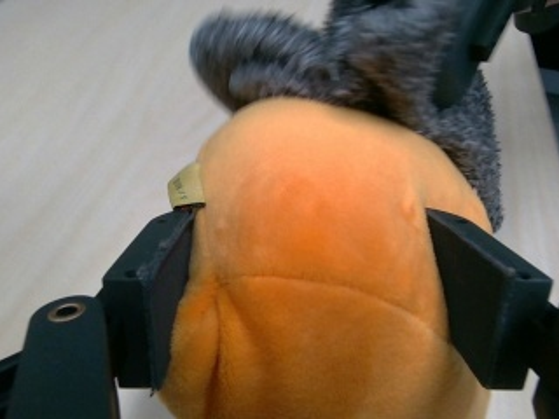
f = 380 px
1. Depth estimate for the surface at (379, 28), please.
~10.1 centimeters.
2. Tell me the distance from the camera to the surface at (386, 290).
~8.1 centimeters.
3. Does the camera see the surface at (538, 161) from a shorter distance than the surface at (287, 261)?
Nope.
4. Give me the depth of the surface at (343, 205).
~8.4 centimeters.
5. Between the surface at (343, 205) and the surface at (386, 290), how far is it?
~2.0 centimeters.
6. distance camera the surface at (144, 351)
~6.8 centimeters.
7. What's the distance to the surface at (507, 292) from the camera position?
~6.5 centimeters.
